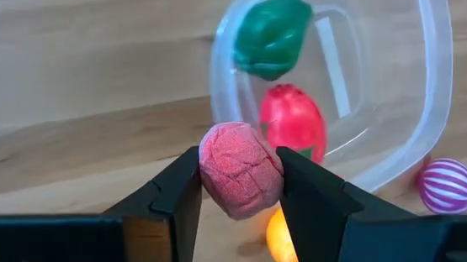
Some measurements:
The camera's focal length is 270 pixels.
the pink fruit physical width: 3.2 centimeters.
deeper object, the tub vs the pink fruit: The tub.
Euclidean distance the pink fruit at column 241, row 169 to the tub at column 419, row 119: 26.3 centimeters.
